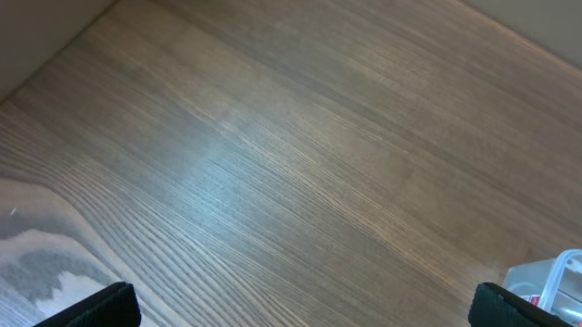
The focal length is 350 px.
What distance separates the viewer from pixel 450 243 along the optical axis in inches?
15.89

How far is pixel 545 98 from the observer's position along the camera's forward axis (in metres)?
0.473

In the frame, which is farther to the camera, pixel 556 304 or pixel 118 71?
pixel 118 71

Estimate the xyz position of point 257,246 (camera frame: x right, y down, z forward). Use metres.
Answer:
(-0.037, 0.094, 0.400)

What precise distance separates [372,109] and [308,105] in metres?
0.084

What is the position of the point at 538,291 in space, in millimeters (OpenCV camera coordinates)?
(228, 118, 308)

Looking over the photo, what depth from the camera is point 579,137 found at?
1.487ft

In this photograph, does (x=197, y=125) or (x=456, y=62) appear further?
(x=456, y=62)

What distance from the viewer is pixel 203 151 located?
0.437 meters

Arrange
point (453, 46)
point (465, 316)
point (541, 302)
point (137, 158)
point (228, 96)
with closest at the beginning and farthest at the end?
point (541, 302) → point (465, 316) → point (137, 158) → point (228, 96) → point (453, 46)

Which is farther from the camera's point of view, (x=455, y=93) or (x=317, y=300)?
(x=455, y=93)

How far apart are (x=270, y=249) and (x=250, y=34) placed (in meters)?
0.295

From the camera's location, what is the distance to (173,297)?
14.97 inches

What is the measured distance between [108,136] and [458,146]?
44.0 cm

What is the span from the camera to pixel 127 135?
0.442 m

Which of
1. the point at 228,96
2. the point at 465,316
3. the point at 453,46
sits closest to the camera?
the point at 465,316

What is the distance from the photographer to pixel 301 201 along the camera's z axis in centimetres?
41.8

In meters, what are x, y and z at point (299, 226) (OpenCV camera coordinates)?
(0.010, 0.073, 0.408)

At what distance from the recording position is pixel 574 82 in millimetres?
482

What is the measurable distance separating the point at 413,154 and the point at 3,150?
49.6 cm

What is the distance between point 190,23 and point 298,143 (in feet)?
0.763

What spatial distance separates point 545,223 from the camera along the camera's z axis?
41.4 centimetres

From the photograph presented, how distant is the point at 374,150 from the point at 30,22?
1.431 ft
